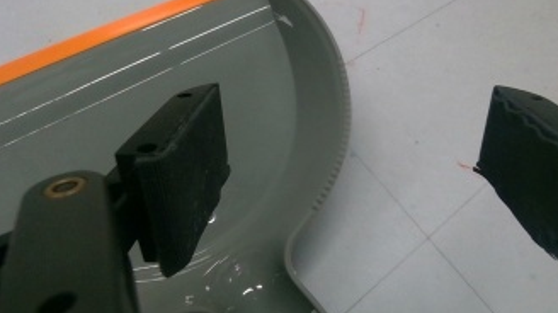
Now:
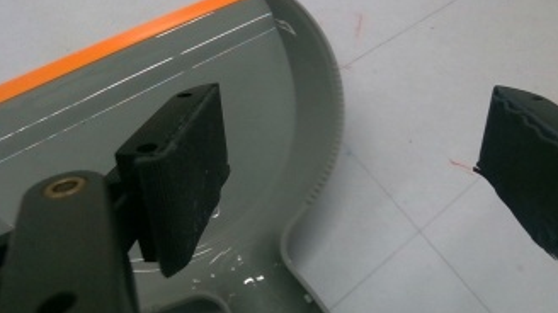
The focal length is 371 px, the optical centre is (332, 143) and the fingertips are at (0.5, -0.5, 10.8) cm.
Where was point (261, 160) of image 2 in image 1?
[261, 161]
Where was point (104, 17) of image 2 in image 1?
[88, 7]
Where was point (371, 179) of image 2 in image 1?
[376, 182]
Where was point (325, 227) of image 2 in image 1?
[329, 233]
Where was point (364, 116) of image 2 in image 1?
[368, 115]
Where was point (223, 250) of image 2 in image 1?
[220, 259]
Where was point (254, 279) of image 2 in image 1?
[254, 288]
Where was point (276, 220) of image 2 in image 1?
[278, 226]
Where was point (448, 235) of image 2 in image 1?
[457, 242]
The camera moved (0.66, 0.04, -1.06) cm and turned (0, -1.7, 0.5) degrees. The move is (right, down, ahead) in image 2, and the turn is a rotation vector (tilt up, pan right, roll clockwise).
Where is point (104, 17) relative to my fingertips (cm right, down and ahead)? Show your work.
In image 1: (88, 7)
Lens distortion: small
Without the rotation = (88, 7) rotated by (0, 1.7, -0.5) degrees = (102, 12)
Shift in y = 12 − 17 = -5 px, too small to triangulate
Depth ≈ 20.6 cm
Right of the camera ≈ -12.8 cm
Down from the camera ≈ -7.1 cm
Offset = (right, down, depth) − fingertips = (-12.8, -7.1, 20.6) − (0.5, -0.5, 10.8) = (-13.3, -6.6, 9.8) cm
Between the fingers? no
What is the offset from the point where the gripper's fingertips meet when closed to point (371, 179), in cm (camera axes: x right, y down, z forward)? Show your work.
In image 1: (376, 182)
Lens distortion: small
Without the rotation = (376, 182) rotated by (0, 1.7, -0.5) degrees = (388, 182)
Shift in x = 388 − 371 = 17 px
Pixels from centre = 388 − 332 = 56 px
Depth = (focal length × move right − pixels from centre × move ahead) ÷ shift = (371 × 0.66 − 56 × (-1.06)) ÷ 17 = (244.86 − (-59.36)) ÷ 17 = 304.22 ÷ 17 = 17.9 cm
Right of the camera = (x − centre x) × depth ÷ focal length = (371 − 332) × 17.9 ÷ 371 = 1.9 cm
Down from the camera = (y − centre y) × depth ÷ focal length = (179 − 143) × 17.9 ÷ 371 = 1.7 cm
Offset = (right, down, depth) − fingertips = (1.9, 1.7, 17.9) − (0.5, -0.5, 10.8) = (1.4, 2.2, 7.1) cm
Between the fingers? no
